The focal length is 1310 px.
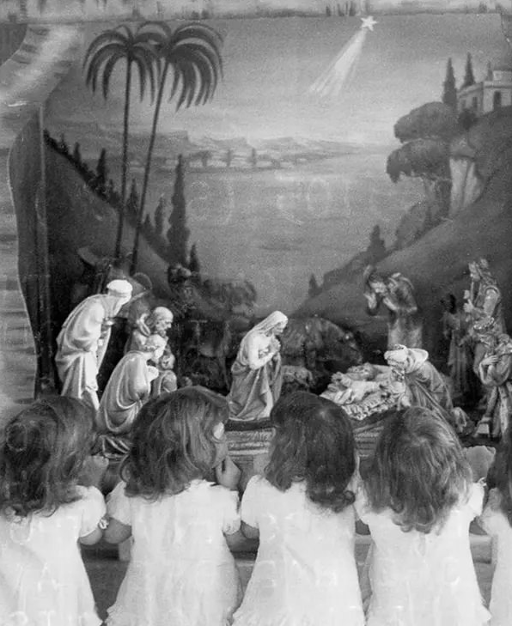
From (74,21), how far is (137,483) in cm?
228

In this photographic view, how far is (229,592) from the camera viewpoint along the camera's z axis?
4.16 metres

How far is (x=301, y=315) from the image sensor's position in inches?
248

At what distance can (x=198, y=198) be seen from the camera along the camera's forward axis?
6.24 metres

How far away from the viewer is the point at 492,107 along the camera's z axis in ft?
20.1

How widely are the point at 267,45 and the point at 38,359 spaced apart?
1.83m

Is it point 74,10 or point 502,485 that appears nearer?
point 502,485

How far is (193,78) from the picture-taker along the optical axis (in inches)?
243

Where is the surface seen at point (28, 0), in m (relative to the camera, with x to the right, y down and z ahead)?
(-0.95, -1.31, 5.50)

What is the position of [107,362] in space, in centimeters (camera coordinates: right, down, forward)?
(-71, 24, 631)

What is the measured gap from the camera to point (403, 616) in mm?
4006

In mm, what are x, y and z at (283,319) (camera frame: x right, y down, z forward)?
(130, 28, 6069)

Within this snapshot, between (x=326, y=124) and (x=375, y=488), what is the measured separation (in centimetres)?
260

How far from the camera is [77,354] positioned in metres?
5.90

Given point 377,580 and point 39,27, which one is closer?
point 377,580

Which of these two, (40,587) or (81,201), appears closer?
(40,587)

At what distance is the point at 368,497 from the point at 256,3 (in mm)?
2351

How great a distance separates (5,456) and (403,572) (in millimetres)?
1268

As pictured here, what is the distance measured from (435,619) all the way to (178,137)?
9.79 ft

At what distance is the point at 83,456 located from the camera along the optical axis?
161 inches

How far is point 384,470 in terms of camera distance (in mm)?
3975
